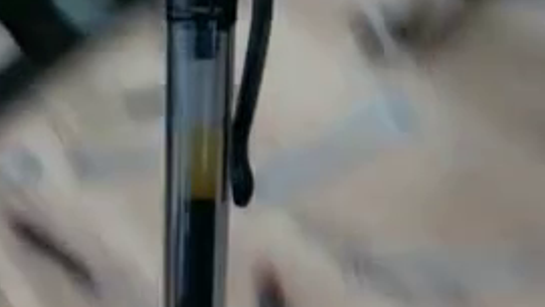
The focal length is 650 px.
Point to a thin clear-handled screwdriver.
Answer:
(198, 123)

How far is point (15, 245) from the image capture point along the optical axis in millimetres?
491

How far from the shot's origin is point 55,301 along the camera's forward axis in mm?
440

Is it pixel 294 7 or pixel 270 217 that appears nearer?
pixel 270 217

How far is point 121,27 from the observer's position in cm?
66.8

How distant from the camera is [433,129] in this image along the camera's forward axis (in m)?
0.463

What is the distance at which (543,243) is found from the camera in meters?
0.384

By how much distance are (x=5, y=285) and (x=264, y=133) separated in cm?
23.1

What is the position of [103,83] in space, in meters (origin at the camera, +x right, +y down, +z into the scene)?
(-0.163, -0.069, 0.620)

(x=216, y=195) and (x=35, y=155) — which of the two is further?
(x=35, y=155)

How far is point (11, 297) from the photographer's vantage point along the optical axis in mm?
453

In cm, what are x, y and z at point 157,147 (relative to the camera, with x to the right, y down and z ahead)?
(-9.4, -0.5, 52.8)

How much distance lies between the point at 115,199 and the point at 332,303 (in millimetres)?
200

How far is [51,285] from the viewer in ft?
1.482

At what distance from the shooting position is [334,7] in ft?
1.943

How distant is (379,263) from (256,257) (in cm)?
7.6

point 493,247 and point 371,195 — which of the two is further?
point 371,195

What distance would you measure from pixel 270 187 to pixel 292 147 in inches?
1.54
